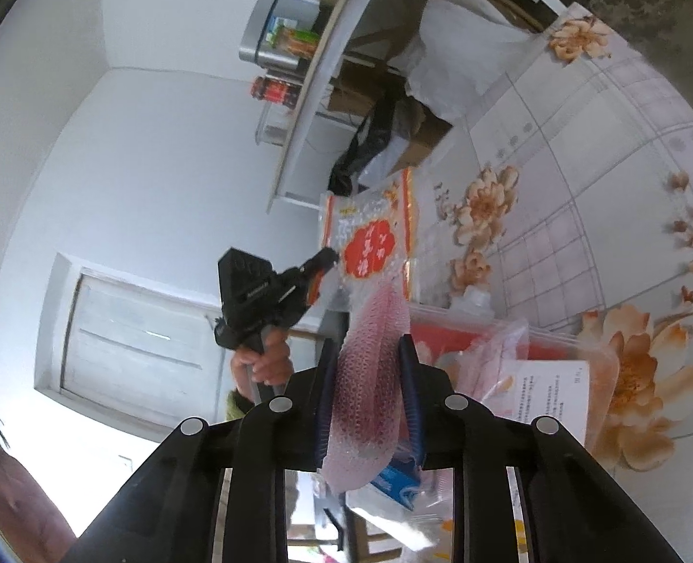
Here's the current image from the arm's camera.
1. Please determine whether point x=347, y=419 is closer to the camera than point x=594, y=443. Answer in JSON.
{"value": true}
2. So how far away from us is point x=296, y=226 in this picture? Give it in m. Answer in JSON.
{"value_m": 1.801}
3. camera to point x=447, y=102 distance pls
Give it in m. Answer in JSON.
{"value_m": 0.904}
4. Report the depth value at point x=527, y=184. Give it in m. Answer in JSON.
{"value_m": 0.243}
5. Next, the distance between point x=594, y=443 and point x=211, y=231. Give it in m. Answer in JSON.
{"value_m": 1.821}
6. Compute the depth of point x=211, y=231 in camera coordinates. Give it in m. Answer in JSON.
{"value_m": 1.622}
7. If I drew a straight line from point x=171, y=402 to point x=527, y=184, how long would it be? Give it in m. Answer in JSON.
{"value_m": 2.014}
